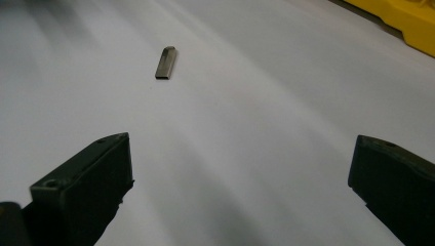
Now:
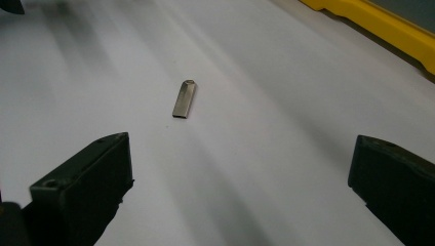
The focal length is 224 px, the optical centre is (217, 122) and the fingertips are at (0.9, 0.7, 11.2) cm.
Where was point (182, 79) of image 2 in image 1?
[164, 46]
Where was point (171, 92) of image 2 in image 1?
[154, 58]
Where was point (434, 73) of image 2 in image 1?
[391, 25]
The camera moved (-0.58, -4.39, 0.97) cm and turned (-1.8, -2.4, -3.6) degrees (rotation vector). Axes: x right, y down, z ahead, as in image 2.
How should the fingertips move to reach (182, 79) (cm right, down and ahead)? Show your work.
In image 1: (164, 46)
Lens distortion: small
Without the rotation = (164, 46) rotated by (1.8, 2.4, 3.6) degrees = (178, 36)
Disparity in y = 36 - 79 = -43 px
Pixels from centre = 36 - 122 = -86 px
Depth = (focal length · move down - pixels from centre · move ahead) / disparity = (224 · (-4.39) - (-86) · 0.97) / (-43) = (-983.36 - (-83.42)) / (-43) = -899.94 / (-43) = 20.9 cm
Right of the camera = (x - centre x) · depth / focal length = (182 - 217) · 20.9 / 224 = -3.3 cm
Down from the camera = (y - centre y) · depth / focal length = (79 - 122) · 20.9 / 224 = -4.0 cm
Offset = (right, down, depth) - fingertips = (-3.3, -4.0, 20.9) - (0.9, 0.7, 11.2) = (-4.2, -4.7, 9.7) cm
Would closing now pinch that exact spot? no
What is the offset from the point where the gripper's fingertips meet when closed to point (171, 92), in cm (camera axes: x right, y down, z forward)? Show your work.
In image 1: (154, 58)
Lens distortion: small
Without the rotation = (154, 58) rotated by (1.8, 2.4, 3.6) degrees = (168, 47)
Disparity in y = 47 - 92 = -45 px
Pixels from centre = 47 - 122 = -75 px
Depth = (focal length · move down - pixels from centre · move ahead) / disparity = (224 · (-4.39) - (-75) · 0.97) / (-45) = (-983.36 - (-72.75)) / (-45) = -910.61 / (-45) = 20.2 cm
Right of the camera = (x - centre x) · depth / focal length = (171 - 217) · 20.2 / 224 = -4.1 cm
Down from the camera = (y - centre y) · depth / focal length = (92 - 122) · 20.2 / 224 = -2.7 cm
Offset = (right, down, depth) - fingertips = (-4.1, -2.7, 20.2) - (0.9, 0.7, 11.2) = (-5.0, -3.4, 9.0) cm
Would closing now pinch that exact spot? no
